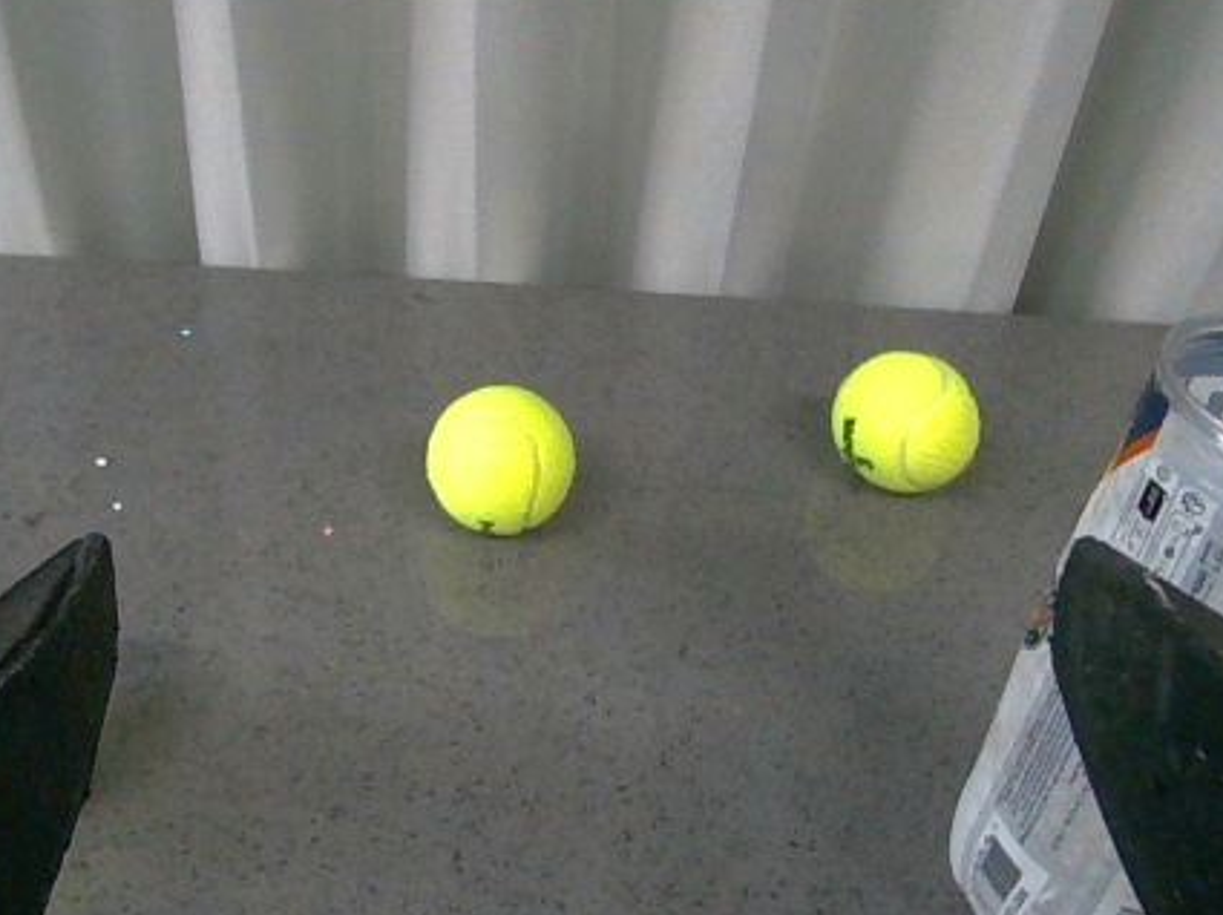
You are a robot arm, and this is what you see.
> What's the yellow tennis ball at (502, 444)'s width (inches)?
2.6 inches
